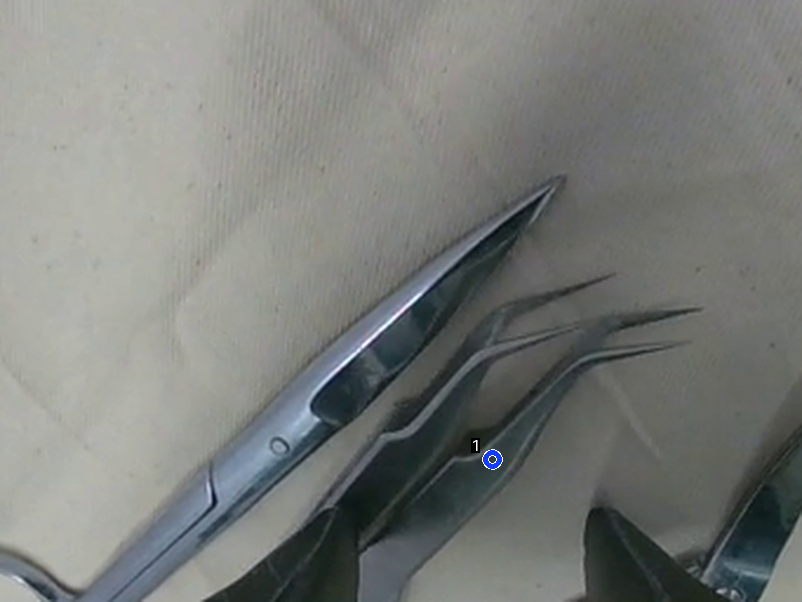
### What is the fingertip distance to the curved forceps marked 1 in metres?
0.014 m

